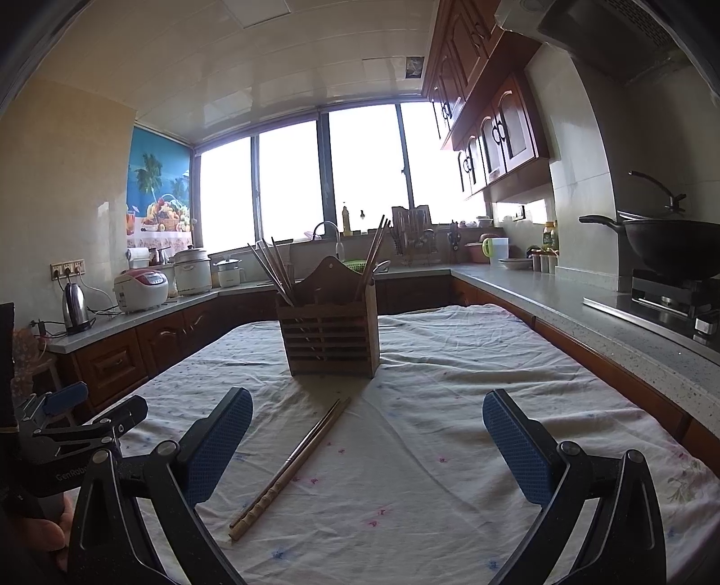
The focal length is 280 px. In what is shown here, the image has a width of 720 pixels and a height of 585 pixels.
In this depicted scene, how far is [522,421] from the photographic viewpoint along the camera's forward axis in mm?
78

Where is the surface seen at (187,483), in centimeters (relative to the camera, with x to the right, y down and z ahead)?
(-5.0, 4.9, 5.5)

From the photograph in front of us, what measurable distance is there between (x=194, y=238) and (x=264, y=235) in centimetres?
75.9

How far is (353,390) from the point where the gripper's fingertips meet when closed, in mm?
257

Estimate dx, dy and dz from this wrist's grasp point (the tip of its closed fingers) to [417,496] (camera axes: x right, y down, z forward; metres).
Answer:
(0.040, 0.112, 0.051)

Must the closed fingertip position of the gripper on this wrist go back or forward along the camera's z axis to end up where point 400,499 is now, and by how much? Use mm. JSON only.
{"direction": "forward", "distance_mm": 50}

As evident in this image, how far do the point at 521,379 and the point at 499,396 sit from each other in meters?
0.290

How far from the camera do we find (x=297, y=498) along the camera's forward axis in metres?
0.185

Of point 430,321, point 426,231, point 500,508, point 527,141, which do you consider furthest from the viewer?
point 426,231

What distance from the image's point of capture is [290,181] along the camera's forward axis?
7.020 ft

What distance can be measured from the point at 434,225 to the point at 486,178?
62.6cm

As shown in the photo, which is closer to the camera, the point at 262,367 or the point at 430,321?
the point at 262,367

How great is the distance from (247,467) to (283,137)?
257.1cm

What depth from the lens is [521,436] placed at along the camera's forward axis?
0.240 feet

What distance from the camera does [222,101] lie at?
1.493 metres

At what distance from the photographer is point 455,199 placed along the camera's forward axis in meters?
2.027

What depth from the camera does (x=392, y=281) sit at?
4.868ft

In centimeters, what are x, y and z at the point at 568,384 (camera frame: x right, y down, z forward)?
(26.8, 10.1, 28.5)

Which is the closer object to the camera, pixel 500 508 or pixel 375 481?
pixel 500 508

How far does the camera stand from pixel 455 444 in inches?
9.25

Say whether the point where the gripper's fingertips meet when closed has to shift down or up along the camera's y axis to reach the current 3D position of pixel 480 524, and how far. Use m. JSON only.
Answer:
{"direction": "down", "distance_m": 0.115}

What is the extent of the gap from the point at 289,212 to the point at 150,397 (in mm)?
2099

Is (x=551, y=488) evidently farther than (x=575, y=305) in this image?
No

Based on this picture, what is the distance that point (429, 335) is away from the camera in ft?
1.856

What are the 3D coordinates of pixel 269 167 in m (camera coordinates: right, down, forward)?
(-0.849, -1.249, 2.127)

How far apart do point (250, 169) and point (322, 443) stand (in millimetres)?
2527

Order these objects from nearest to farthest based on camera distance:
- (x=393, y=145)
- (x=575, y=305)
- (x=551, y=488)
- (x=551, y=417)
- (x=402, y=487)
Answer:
1. (x=551, y=488)
2. (x=402, y=487)
3. (x=551, y=417)
4. (x=575, y=305)
5. (x=393, y=145)
